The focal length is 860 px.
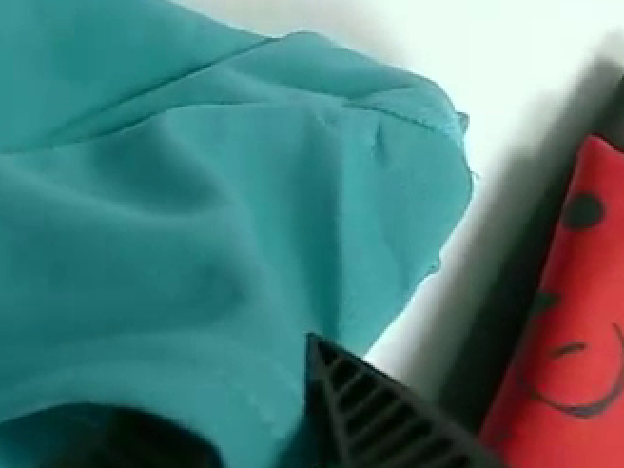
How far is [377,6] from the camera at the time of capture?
0.21 metres

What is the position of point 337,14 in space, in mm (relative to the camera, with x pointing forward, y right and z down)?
(211, 6, -54)

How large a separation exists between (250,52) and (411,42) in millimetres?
47

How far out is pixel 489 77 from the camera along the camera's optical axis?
217mm

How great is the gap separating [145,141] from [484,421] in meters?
0.10

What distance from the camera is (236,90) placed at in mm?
182

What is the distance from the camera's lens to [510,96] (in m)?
0.22

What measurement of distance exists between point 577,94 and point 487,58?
0.03 m

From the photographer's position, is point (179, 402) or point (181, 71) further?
point (181, 71)

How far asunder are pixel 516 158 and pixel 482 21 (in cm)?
3.6

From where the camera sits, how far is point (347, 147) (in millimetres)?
170

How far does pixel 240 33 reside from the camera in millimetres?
191

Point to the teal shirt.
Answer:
(52,233)

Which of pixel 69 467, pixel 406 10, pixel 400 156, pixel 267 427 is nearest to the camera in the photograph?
pixel 69 467

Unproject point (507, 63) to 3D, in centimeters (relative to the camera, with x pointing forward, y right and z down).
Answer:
(21.8, 5.0, -4.3)

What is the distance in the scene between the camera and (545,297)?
0.20m

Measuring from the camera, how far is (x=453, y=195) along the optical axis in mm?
180

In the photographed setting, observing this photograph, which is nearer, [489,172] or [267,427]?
[267,427]
